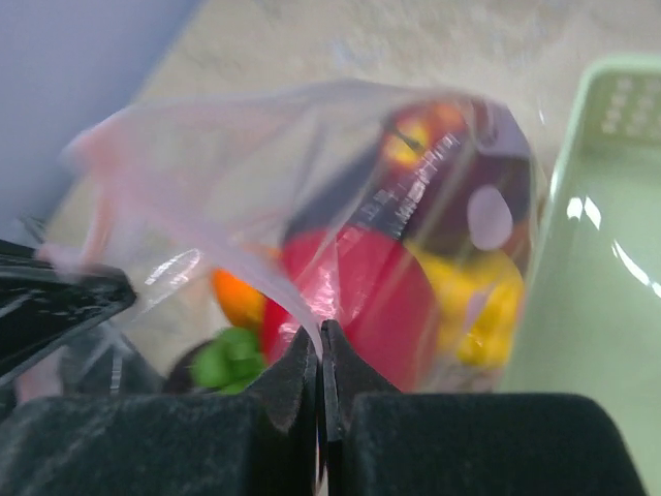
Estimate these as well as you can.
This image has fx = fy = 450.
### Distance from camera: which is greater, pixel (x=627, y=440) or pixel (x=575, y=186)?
pixel (x=575, y=186)

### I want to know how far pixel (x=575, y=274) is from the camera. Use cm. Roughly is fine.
32

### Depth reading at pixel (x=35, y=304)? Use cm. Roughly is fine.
16

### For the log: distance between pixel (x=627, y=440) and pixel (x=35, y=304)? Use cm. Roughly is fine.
33

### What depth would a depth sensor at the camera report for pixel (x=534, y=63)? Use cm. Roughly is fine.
37

